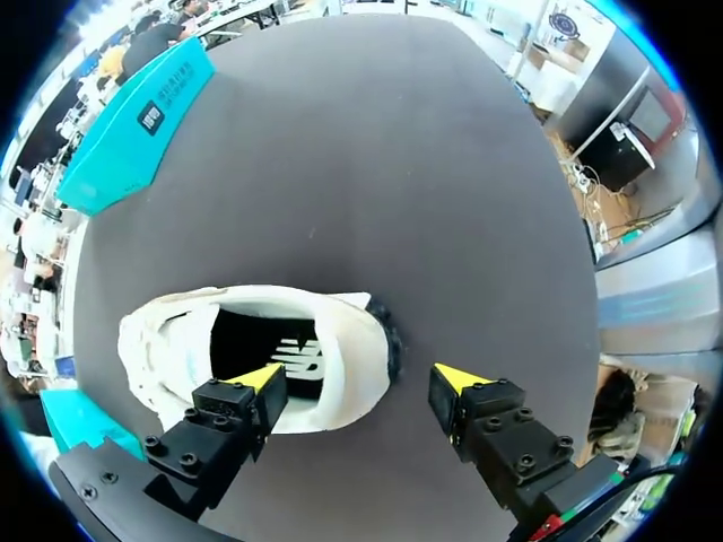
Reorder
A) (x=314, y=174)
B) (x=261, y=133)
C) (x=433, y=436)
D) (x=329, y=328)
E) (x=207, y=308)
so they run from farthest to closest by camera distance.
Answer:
(x=261, y=133)
(x=314, y=174)
(x=433, y=436)
(x=207, y=308)
(x=329, y=328)

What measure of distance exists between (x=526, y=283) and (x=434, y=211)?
0.12 meters

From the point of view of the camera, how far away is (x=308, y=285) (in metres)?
0.21

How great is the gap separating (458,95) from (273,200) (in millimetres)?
311

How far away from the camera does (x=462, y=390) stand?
0.07 meters

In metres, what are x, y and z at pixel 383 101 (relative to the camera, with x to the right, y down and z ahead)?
(0.033, -0.240, 0.261)

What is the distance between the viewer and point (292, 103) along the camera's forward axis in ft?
0.89

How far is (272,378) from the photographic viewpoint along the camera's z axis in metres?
0.09

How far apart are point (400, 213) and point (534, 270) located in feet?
0.51

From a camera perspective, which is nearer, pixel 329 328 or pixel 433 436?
pixel 329 328

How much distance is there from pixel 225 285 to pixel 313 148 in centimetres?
18.0

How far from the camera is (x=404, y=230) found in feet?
0.71

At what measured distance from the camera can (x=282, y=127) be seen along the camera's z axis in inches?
10.17

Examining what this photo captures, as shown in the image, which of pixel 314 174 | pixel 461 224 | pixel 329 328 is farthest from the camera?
pixel 314 174

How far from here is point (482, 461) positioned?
46 mm

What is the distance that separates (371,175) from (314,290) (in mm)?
131

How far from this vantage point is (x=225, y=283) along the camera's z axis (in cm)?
21.5

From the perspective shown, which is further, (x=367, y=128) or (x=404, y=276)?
(x=367, y=128)

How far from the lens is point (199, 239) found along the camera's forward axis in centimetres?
22.9

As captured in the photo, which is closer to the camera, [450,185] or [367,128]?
[450,185]

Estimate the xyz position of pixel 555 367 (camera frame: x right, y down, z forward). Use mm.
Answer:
(211, 98, 178)

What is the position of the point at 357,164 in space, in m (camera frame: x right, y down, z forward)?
(-0.002, -0.121, 0.237)
